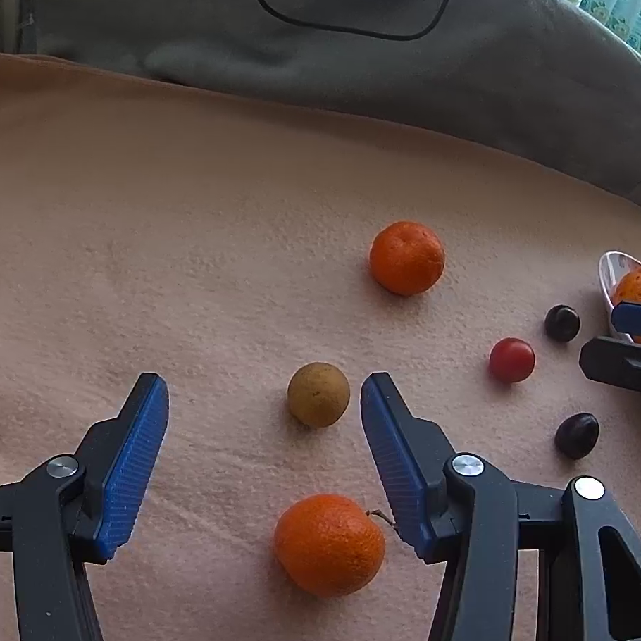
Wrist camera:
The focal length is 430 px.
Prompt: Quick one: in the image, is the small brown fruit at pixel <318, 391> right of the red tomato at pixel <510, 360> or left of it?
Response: Left.

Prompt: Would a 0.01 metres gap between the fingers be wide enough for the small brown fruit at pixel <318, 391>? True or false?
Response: False.

